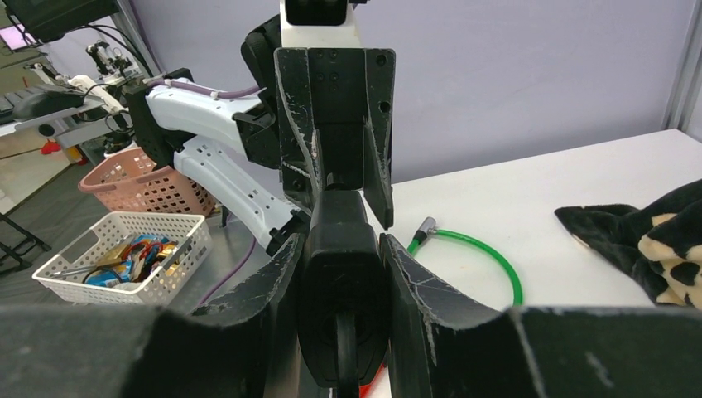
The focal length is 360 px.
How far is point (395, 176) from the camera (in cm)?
85.8
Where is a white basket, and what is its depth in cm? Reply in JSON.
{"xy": [174, 225], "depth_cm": 79.0}
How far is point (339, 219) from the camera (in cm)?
12.6
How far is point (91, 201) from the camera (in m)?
3.160
